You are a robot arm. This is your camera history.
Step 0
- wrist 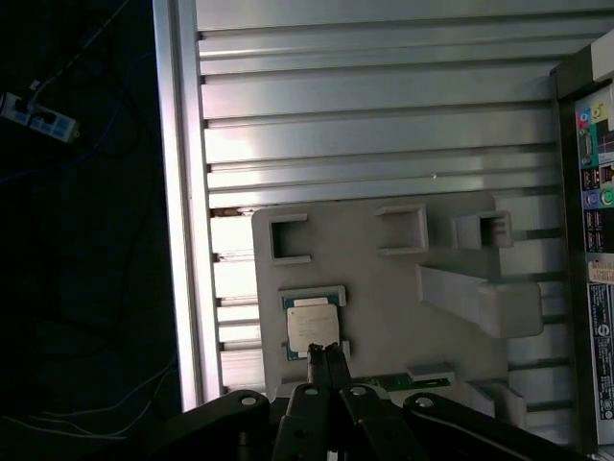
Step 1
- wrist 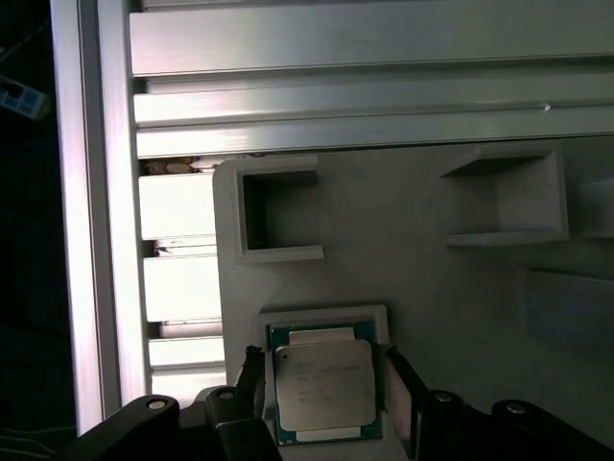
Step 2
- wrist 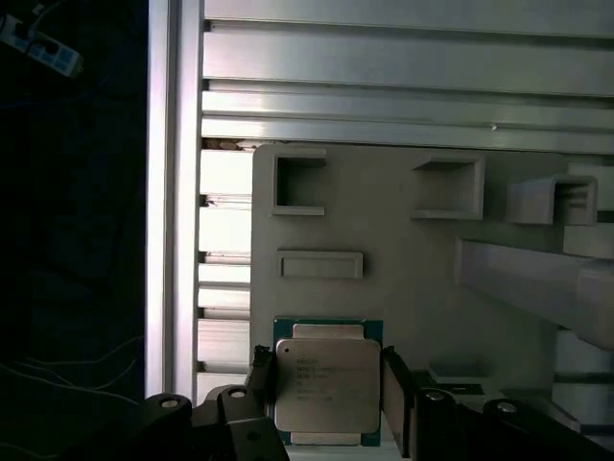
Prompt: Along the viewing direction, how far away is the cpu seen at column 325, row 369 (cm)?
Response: I'd estimate 15.2 cm.

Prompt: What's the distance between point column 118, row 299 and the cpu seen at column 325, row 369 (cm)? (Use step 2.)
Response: Roughly 111.0 cm in a straight line.

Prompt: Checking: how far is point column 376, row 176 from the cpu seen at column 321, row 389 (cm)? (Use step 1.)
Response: About 10.0 cm apart.

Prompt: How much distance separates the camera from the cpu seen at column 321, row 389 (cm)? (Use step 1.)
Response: The cpu seen at column 321, row 389 sits about 16.5 cm away.

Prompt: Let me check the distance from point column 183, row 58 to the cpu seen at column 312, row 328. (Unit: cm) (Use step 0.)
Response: Estimated: 26.2 cm.

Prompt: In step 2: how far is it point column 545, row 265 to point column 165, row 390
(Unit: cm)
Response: 25.2 cm

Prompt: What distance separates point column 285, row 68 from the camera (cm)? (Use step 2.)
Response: Point column 285, row 68 sits about 25.8 cm away.

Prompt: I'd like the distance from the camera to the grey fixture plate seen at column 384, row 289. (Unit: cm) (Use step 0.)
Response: I'd estimate 33.5 cm.

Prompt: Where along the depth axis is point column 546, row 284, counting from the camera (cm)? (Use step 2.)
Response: About 15.9 cm from the camera.

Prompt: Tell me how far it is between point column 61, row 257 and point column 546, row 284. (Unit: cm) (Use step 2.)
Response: I get 123.7 cm.

